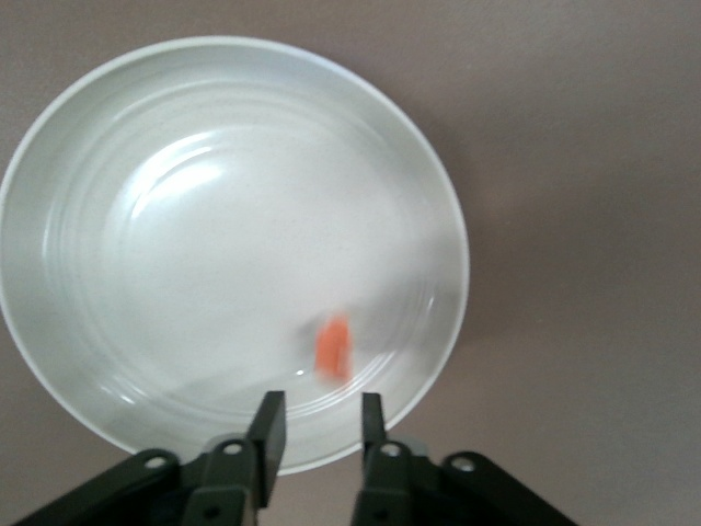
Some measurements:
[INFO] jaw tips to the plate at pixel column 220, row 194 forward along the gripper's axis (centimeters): 4
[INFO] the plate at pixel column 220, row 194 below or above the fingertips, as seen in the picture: above
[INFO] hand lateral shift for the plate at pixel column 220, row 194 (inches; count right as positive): -2
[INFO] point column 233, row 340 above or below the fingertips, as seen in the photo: above
